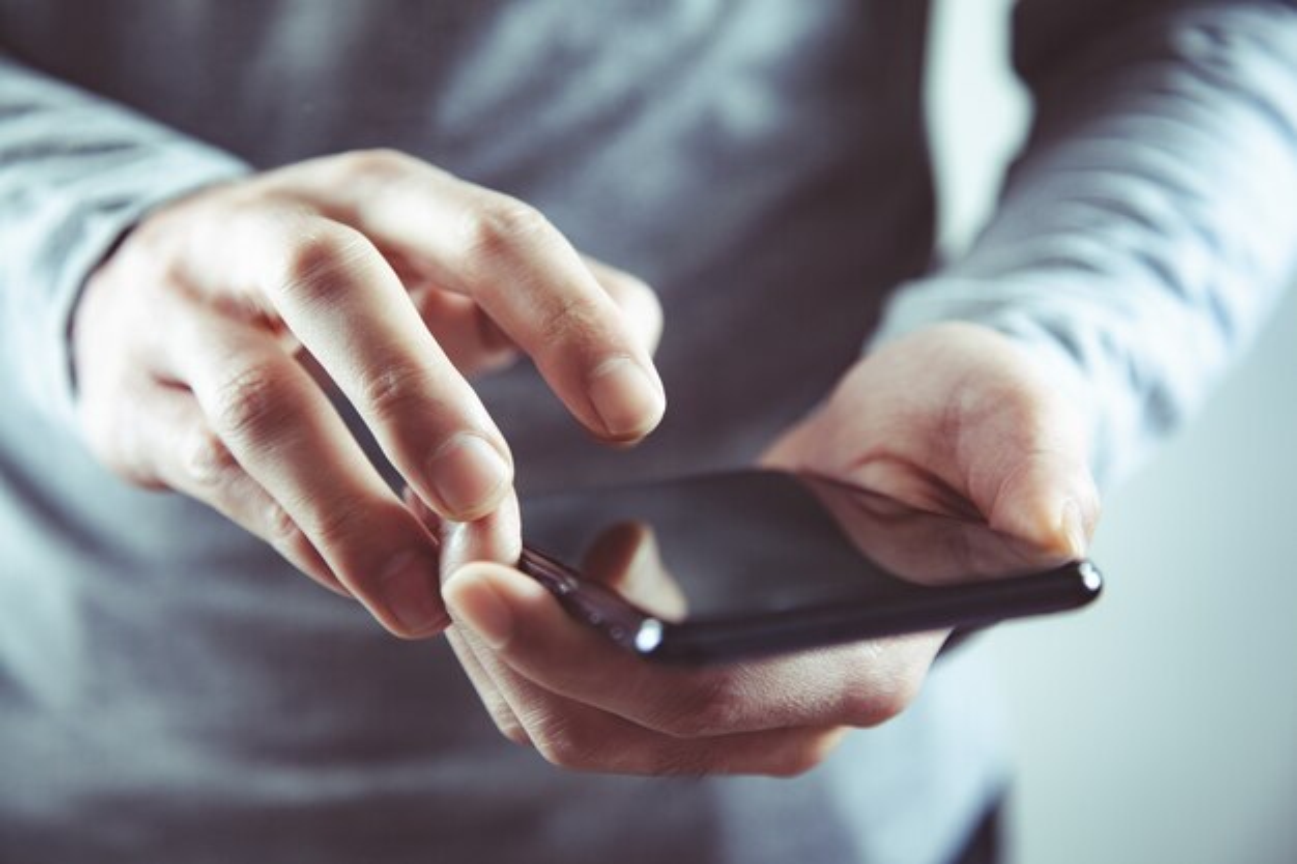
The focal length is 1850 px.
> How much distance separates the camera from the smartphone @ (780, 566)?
~39.9 cm
